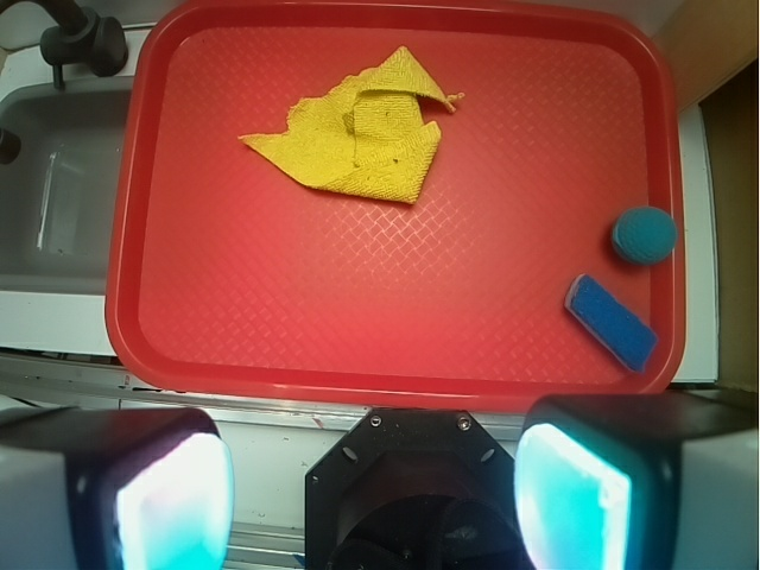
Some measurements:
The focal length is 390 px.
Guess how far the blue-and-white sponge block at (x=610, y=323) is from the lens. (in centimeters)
~25.9cm
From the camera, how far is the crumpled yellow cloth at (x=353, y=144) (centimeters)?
~28.4cm
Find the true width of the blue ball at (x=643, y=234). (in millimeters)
~42mm
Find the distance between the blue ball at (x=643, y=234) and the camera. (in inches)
~9.8in
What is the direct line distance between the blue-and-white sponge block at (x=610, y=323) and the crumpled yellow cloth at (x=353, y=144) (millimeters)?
~219mm
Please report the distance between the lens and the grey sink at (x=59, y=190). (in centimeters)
~30.4cm
